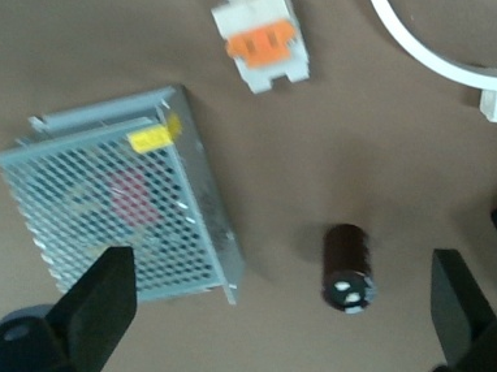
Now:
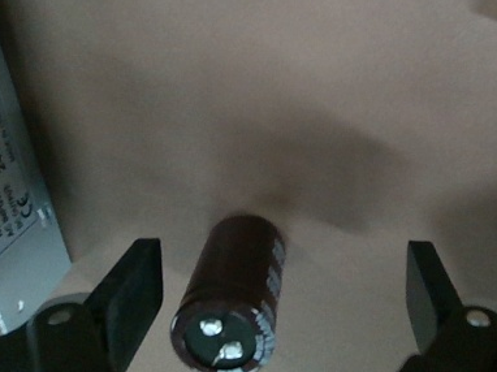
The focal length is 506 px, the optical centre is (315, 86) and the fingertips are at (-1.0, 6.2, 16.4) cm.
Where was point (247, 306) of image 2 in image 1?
[358, 272]
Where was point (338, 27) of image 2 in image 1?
[388, 121]
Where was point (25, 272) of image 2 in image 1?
[230, 267]
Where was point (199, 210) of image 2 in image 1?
[317, 224]
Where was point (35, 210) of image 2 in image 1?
[228, 234]
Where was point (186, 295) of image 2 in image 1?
[325, 272]
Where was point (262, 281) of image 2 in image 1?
[362, 260]
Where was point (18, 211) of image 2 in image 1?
[223, 236]
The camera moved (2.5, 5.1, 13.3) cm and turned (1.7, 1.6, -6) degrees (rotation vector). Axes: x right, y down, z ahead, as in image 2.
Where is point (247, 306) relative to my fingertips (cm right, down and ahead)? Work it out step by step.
In image 1: (358, 272)
Lens distortion: small
Without the rotation = (358, 272) rotated by (-1.7, -1.6, 6) degrees = (324, 292)
Shift in x = 324 − 247 = 77 px
Pixels from centre = 324 − 315 = 9 px
Depth = (focal length × move right − pixels from centre × move ahead) ÷ shift = (506 × 2.5 − 9 × 13.3) ÷ 77 = (1265 − 119.7) ÷ 77 = 1145.3 ÷ 77 = 14.9 cm
Right of the camera = (x − centre x) × depth ÷ focal length = (247 − 315) × 14.9 ÷ 506 = -2.0 cm
Down from the camera = (y − centre y) × depth ÷ focal length = (306 − 86) × 14.9 ÷ 506 = 6.5 cm
From the fingertips = (right, down, depth) − fingertips = (-2.0, 6.5, 14.9) − (-1.0, 6.2, 16.4) = (-1.0, 0.3, -1.5) cm
Between the fingers? yes
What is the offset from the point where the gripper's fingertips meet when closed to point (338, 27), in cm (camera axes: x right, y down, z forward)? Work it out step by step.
In image 1: (388, 121)
Lens distortion: small
Without the rotation = (388, 121) rotated by (-1.7, -1.6, 6) degrees = (369, 143)
Shift in y = 143 − 27 = 116 px
Pixels from centre = 143 − 86 = 57 px
Depth = (focal length × move down − pixels from centre × move ahead) ÷ shift = (506 × 5.1 − 57 × 13.3) ÷ 116 = (2580.6 − 758.1) ÷ 116 = 1822.5 ÷ 116 = 15.7 cm
Right of the camera = (x − centre x) × depth ÷ focal length = (338 − 315) × 15.7 ÷ 506 = 0.7 cm
Down from the camera = (y − centre y) × depth ÷ focal length = (27 − 86) × 15.7 ÷ 506 = -1.8 cm
From the fingertips = (right, down, depth) − fingertips = (0.7, -1.8, 15.7) − (-1.0, 6.2, 16.4) = (1.7, -8.0, -0.7) cm
Between the fingers? no
